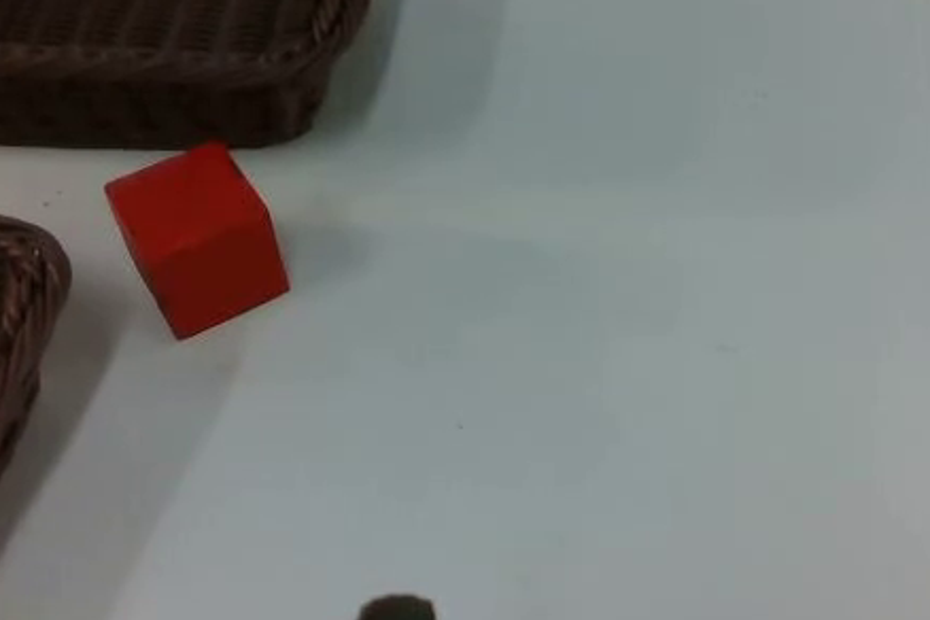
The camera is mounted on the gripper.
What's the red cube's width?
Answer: Probably around 2.1 in.
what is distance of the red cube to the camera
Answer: 19.1 in.
